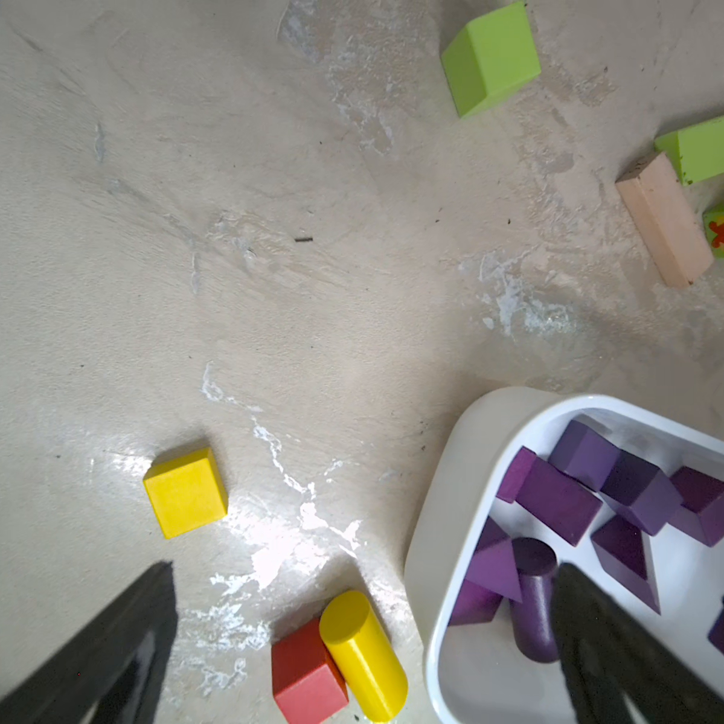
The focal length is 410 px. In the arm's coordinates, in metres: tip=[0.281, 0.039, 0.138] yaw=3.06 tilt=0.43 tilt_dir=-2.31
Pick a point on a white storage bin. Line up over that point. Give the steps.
White storage bin: pixel (487, 685)
Spot straight below the gripper: (303, 425)
Offset right in the image: about 0.088 m
Offset up in the image: about -0.126 m
Image right, in the arm's axes = (cos(yaw), sin(yaw)) = (cos(3.06), sin(3.06)) = (-0.997, 0.082)
Image up, in the arm's axes = (-sin(yaw), cos(yaw)) = (-0.082, -0.997)
Move = offset right * image right + offset up * image up = 0.088 * (-0.997, 0.082) + (-0.126) * (-0.082, -0.997) = (-0.077, 0.133) m
Target = tip + move = (0.281, 0.039) + (-0.077, 0.133) = (0.204, 0.172) m
Distance to move = sqrt((-0.077)^2 + 0.133^2) = 0.154 m
Already lined up (within 0.02 m)? 0.154 >= 0.02, so no
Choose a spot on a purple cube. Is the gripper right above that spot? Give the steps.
Purple cube: pixel (704, 516)
Spot straight below the gripper: (303, 425)
Offset right in the image: about 0.239 m
Offset up in the image: about -0.065 m
Image right, in the arm's axes = (cos(yaw), sin(yaw)) = (cos(3.06), sin(3.06)) = (-0.997, 0.082)
Image up, in the arm's axes = (-sin(yaw), cos(yaw)) = (-0.082, -0.997)
Move = offset right * image right + offset up * image up = 0.239 * (-0.997, 0.082) + (-0.065) * (-0.082, -0.997) = (-0.233, 0.084) m
Target = tip + move = (0.281, 0.039) + (-0.233, 0.084) = (0.048, 0.123) m
Distance to move = sqrt((-0.233)^2 + 0.084^2) = 0.248 m
Lined up (within 0.02 m)? 0.248 >= 0.02, so no
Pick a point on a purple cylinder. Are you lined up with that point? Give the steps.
Purple cylinder: pixel (535, 559)
Spot straight below the gripper: (303, 425)
Offset right in the image: about 0.131 m
Offset up in the image: about -0.082 m
Image right, in the arm's axes = (cos(yaw), sin(yaw)) = (cos(3.06), sin(3.06)) = (-0.997, 0.082)
Image up, in the arm's axes = (-sin(yaw), cos(yaw)) = (-0.082, -0.997)
Move = offset right * image right + offset up * image up = 0.131 * (-0.997, 0.082) + (-0.082) * (-0.082, -0.997) = (-0.124, 0.092) m
Target = tip + move = (0.281, 0.039) + (-0.124, 0.092) = (0.157, 0.131) m
Distance to move = sqrt((-0.124)^2 + 0.092^2) = 0.154 m
Lined up (within 0.02 m)? 0.154 >= 0.02, so no
